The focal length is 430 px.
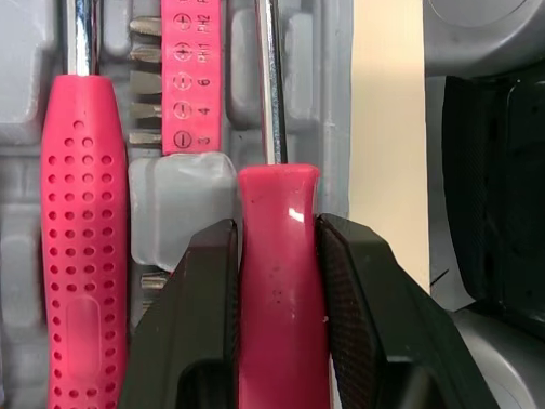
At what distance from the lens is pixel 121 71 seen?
116 millimetres

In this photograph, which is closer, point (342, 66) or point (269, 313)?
point (269, 313)

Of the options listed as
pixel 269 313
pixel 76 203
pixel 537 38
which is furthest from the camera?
pixel 537 38

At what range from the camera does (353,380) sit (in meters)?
0.072

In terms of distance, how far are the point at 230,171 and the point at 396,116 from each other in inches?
2.74

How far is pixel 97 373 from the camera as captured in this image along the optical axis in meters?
0.112

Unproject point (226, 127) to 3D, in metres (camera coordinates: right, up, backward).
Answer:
(-0.014, 0.023, -0.122)

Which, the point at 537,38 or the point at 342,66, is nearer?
the point at 342,66

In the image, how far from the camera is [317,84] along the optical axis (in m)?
0.118

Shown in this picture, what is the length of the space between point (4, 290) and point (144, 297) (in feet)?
0.124

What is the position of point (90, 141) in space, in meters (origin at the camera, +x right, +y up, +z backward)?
(-0.048, 0.017, -0.108)

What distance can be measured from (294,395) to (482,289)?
228mm

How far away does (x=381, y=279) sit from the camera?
72 mm

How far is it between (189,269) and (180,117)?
5.3 cm

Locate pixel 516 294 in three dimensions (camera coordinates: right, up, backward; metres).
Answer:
(0.135, -0.050, -0.244)

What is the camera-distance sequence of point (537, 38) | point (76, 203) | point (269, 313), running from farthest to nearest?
point (537, 38) → point (76, 203) → point (269, 313)

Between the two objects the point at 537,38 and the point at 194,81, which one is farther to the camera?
the point at 537,38

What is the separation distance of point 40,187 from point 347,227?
0.259ft

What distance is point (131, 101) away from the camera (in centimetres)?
11.8

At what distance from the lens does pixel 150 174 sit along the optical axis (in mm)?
112

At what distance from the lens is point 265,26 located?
0.111 m

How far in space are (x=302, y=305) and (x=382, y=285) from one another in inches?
0.82

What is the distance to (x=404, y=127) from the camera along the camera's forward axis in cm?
15.3
